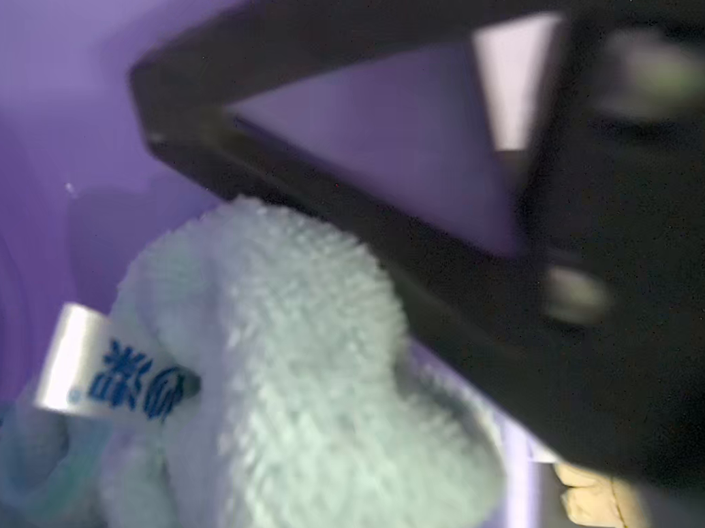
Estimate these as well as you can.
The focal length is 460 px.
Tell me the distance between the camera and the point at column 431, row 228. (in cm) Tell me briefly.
7.4 centimeters, roughly.
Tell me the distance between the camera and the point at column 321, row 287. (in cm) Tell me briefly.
6.9 centimeters, roughly.
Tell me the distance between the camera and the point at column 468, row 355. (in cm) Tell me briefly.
7.5 centimeters, roughly.
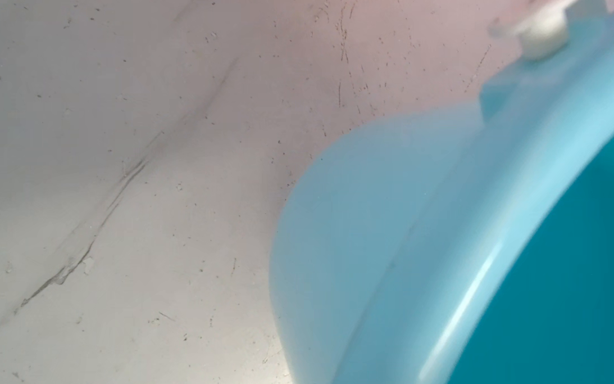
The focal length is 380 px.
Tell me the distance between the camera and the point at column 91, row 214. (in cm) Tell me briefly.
28.4 centimeters, roughly.
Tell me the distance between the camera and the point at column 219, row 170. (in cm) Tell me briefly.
30.2 centimeters, roughly.
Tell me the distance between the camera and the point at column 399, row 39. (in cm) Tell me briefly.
34.1 centimeters, roughly.
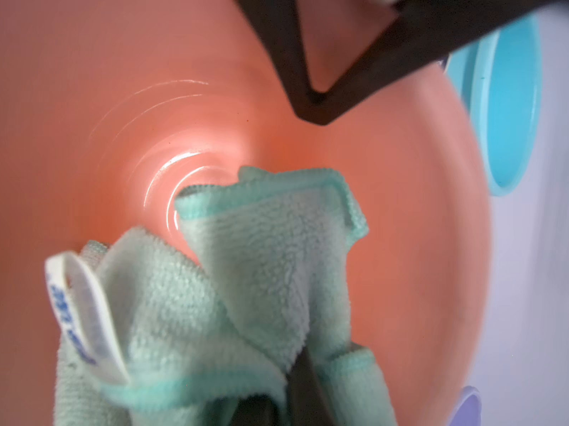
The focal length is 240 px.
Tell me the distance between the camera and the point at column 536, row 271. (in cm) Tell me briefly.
43.0 centimeters, roughly.
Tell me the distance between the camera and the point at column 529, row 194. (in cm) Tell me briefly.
43.1 centimeters, roughly.
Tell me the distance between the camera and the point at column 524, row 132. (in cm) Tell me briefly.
36.8 centimeters, roughly.
